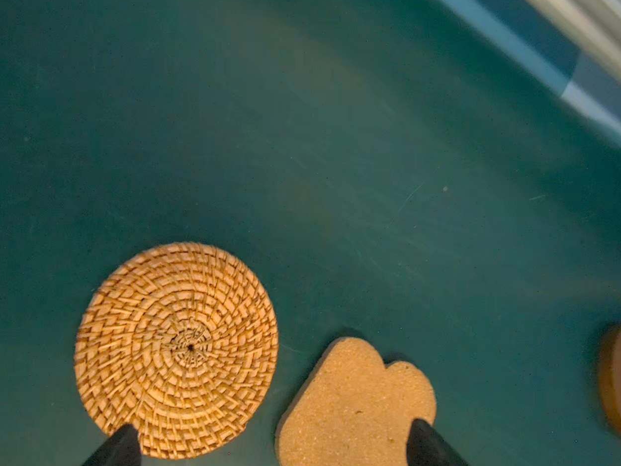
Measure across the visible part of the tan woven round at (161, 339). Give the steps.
True span ~ 10.4 cm
Edge pixels: (90, 301), (264, 396)
Span in pixels = sqrt((264 - 90)**2 + (396 - 301)**2) = 198 px
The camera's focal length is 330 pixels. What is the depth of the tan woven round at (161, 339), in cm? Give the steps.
Depth = focal length * true span / span in pixels = 330 * 10.4 / 198 = 17.3 cm
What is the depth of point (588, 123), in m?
0.375
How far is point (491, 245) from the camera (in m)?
0.286
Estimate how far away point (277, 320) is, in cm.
20.3
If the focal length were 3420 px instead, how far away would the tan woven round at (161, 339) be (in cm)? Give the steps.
Depth = focal length * true span / span in pixels = 3420 * 10.4 / 198 = 179.6 cm
